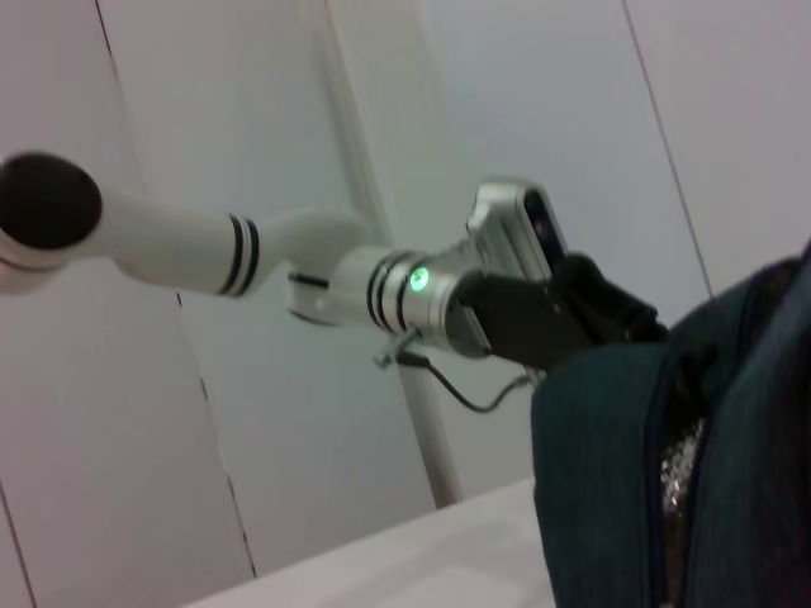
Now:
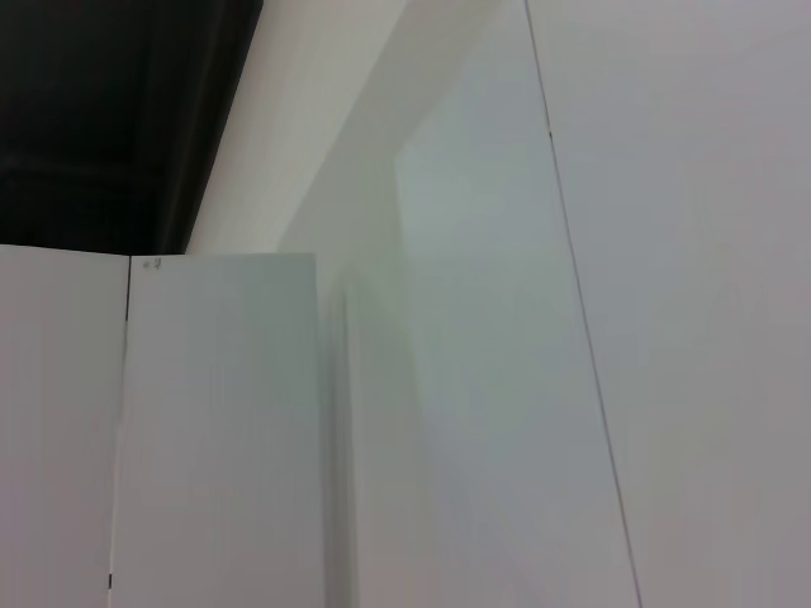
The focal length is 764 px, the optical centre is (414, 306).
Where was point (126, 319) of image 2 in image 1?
[106, 33]
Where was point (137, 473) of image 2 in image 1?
[168, 179]
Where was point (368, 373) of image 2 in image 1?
[366, 37]
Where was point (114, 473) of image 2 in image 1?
[147, 183]
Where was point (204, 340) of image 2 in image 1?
[190, 40]
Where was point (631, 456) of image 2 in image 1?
[654, 26]
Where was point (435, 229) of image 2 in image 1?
out of view
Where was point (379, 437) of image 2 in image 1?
[392, 97]
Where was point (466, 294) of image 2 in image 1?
out of view
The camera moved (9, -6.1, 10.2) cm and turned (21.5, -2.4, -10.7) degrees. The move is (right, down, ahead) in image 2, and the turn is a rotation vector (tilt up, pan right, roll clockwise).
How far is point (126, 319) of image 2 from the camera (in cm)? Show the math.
Same point in image 1: (106, 33)
Lens distortion: small
With the camera's turn undone = (106, 33) rotated by (-21.5, 2.4, 10.7) degrees = (188, 286)
Parallax in x = 188 - 126 = 62 px
Pixels from centre = 188 - 414 = -226 px
Depth = (focal length × move right - pixels from centre × move ahead) / parallax = (764 × 9 - (-226) × 10.2) / 62 = (6876 - (-2305.2)) / 62 = 9181.2 / 62 = 148.1 cm
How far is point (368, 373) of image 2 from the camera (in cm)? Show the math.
Same point in image 1: (366, 37)
Lens distortion: small
With the camera's turn undone = (366, 37) rotated by (-21.5, 2.4, 10.7) degrees = (422, 332)
Parallax in x = 422 - 368 = 54 px
Pixels from centre = 422 - 414 = 8 px
Depth = (focal length × move right - pixels from centre × move ahead) / parallax = (764 × 9 - 8 × 10.2) / 54 = (6876 - 81.6) / 54 = 6794.4 / 54 = 125.8 cm
